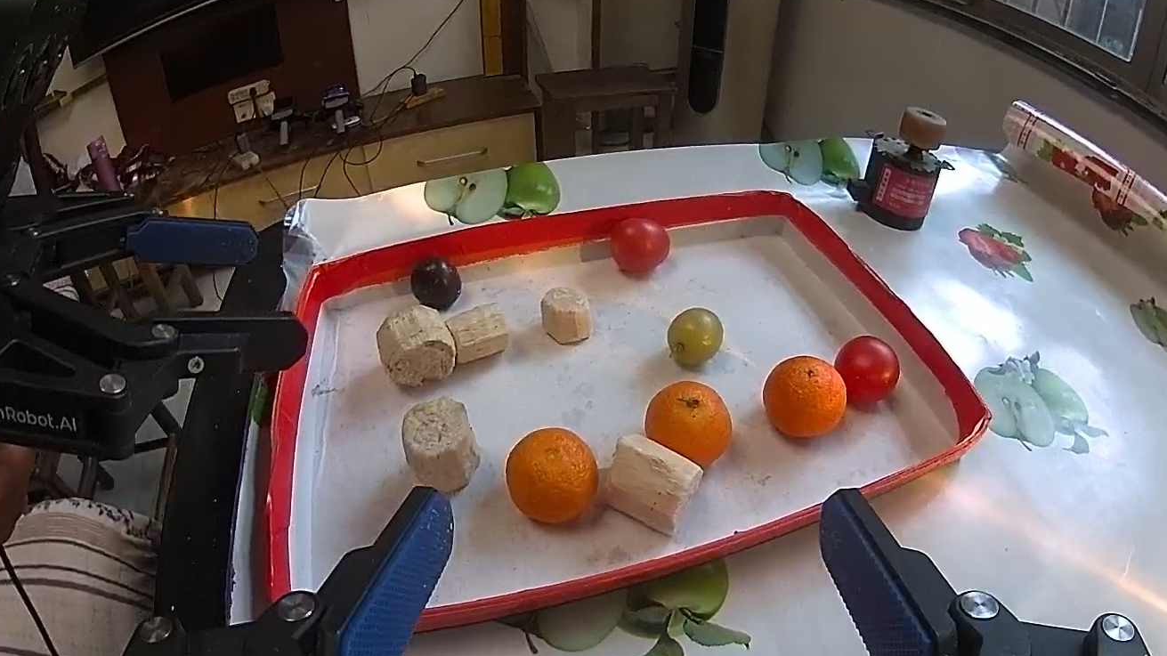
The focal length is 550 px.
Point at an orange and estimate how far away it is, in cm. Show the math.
Pixel: (685, 417)
Opposite edges: (652, 399), (730, 440)
Span in the image = √((730 - 652)² + (440 - 399)²) = 88 px
Real span ≈ 3.5 cm
Distance from the camera = focal length · real span / span in the image = 550 · 3.5 / 88 = 21.9 cm
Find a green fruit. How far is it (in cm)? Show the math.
Pixel: (695, 333)
Opposite edges: (671, 355), (717, 317)
Span in the image = √((717 - 671)² + (355 - 317)²) = 60 px
Real span ≈ 2.8 cm
Distance from the camera = focal length · real span / span in the image = 550 · 2.8 / 60 = 25.7 cm
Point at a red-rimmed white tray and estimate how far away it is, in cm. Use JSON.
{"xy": [754, 257], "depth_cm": 33.5}
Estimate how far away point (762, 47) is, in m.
1.772
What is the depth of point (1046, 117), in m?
0.419
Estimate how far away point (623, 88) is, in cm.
148.3
